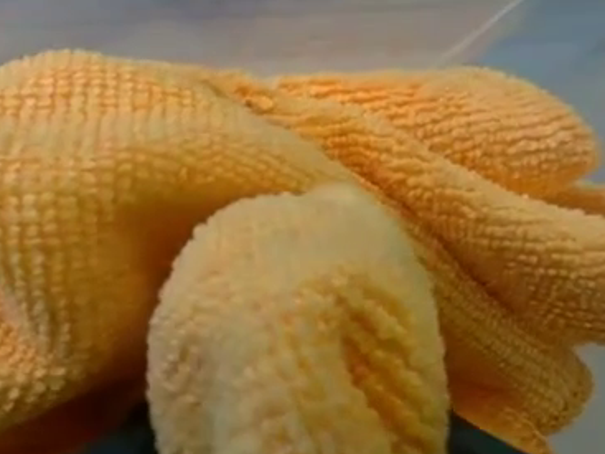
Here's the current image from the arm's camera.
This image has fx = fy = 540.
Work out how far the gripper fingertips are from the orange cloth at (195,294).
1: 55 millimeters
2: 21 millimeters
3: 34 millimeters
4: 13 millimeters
1

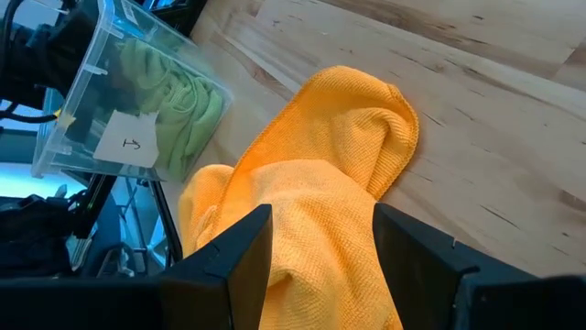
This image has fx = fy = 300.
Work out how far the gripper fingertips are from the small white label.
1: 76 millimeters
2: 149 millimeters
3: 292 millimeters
3

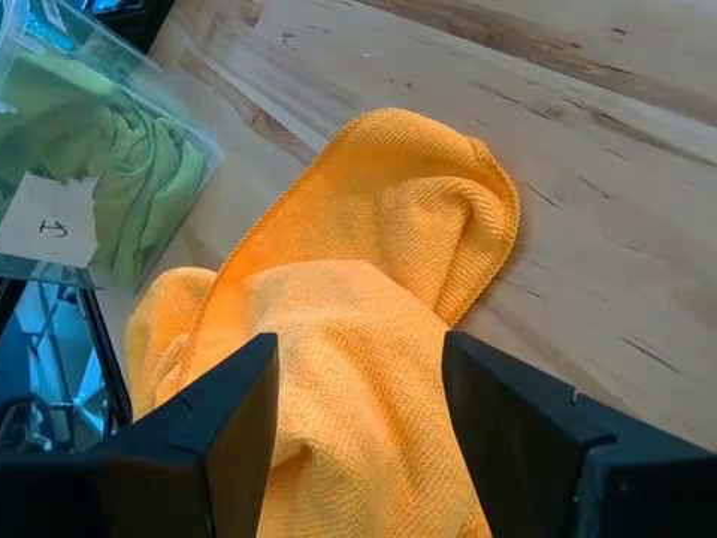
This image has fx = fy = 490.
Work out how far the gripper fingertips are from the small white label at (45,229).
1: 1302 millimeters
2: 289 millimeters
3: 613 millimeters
2

